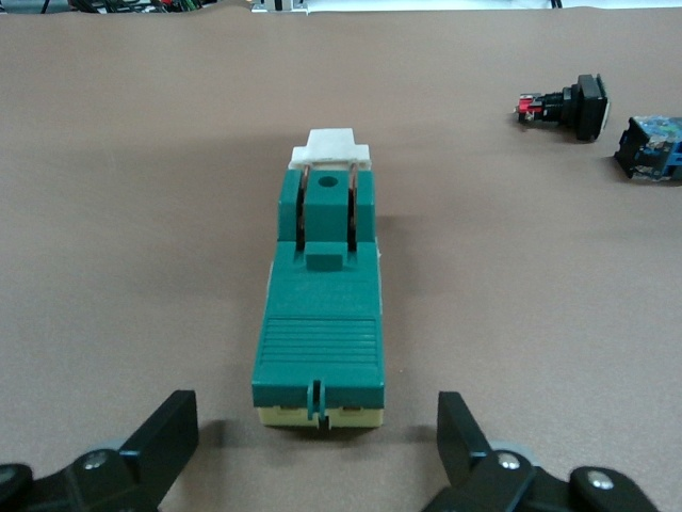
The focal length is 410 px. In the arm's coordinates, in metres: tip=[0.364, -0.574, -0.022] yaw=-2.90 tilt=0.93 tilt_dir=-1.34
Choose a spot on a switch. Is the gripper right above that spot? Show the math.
Switch: at (322, 320)
Spot straight below the gripper: (318, 416)
Error right in the picture ≈ 0.002 m
Error up in the picture ≈ 0.016 m
Picture right, in the arm's axes = (cos(yaw), sin(yaw)) = (cos(-2.90), sin(-2.90)) = (-0.971, -0.239)
Picture up, in the arm's axes = (-sin(yaw), cos(yaw)) = (0.239, -0.971)
Move = error right × picture right + error up × picture up = 0.002 × (-0.971, -0.239) + 0.016 × (0.239, -0.971) = (0.002, -0.016) m
Goal = tip + move = (0.364, -0.574) + (0.002, -0.016) = (0.366, -0.590) m
Length of the move = √(0.002² + (-0.016)²) = 0.016 m
Lined up (within 0.02 m)? 0.016 < 0.02, so yes
